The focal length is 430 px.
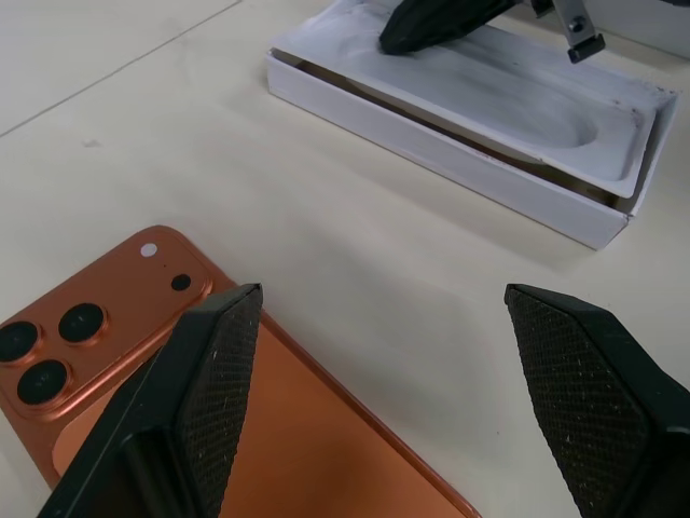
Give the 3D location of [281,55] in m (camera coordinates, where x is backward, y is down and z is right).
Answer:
(-0.226, -0.110, -0.034)

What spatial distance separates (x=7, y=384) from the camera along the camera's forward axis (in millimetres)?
132

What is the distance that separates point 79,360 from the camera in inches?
5.41

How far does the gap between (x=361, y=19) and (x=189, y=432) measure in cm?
25.3

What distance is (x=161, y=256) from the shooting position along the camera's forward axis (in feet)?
0.526

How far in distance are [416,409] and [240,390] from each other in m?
0.069

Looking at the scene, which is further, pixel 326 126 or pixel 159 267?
pixel 326 126

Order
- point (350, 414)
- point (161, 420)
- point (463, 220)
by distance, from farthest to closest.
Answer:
1. point (463, 220)
2. point (350, 414)
3. point (161, 420)

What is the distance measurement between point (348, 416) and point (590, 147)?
161 mm

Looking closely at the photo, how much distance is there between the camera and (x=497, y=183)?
18.7 centimetres

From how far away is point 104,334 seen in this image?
143 mm

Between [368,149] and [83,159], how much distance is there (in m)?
0.138

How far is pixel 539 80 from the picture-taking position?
0.723ft

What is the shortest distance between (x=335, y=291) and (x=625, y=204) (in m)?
0.125

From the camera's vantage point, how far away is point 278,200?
191mm

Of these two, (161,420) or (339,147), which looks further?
(339,147)

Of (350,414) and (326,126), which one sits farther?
(326,126)

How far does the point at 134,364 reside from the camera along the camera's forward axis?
14.1 cm

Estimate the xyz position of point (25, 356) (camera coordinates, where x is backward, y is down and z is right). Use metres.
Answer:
(-0.135, 0.031, -0.103)

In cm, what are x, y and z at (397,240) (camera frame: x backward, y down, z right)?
(-18.0, -0.9, 2.2)

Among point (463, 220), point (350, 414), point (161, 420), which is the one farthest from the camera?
point (463, 220)

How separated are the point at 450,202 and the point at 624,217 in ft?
0.227

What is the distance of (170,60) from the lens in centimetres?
24.9
